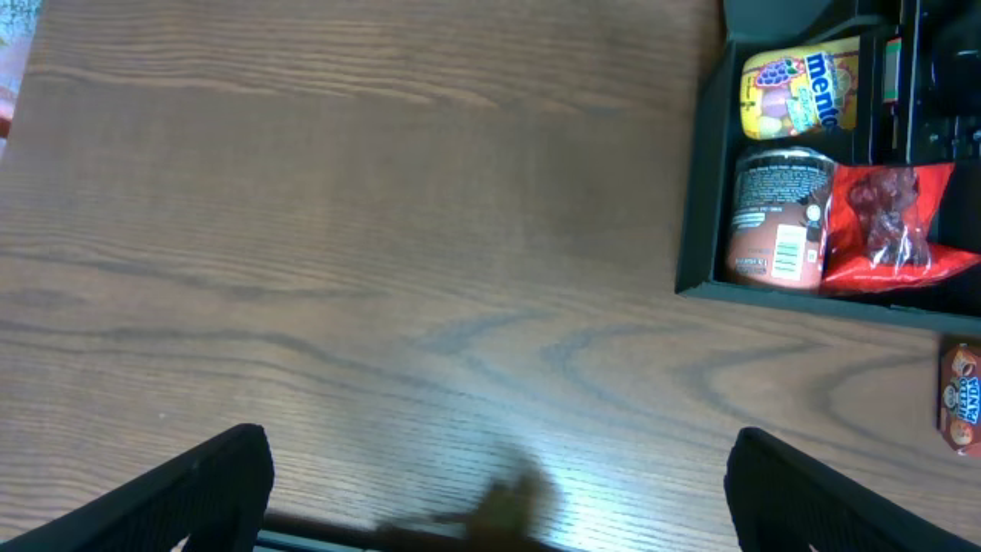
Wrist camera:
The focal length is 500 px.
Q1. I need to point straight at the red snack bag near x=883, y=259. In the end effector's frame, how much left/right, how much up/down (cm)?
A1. Right by 27.2cm; down by 6.9cm

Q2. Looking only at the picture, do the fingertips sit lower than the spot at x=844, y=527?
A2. No

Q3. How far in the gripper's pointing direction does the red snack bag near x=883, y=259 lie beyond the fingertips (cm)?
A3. 24.4cm

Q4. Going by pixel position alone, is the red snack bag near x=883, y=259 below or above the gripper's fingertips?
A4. Above

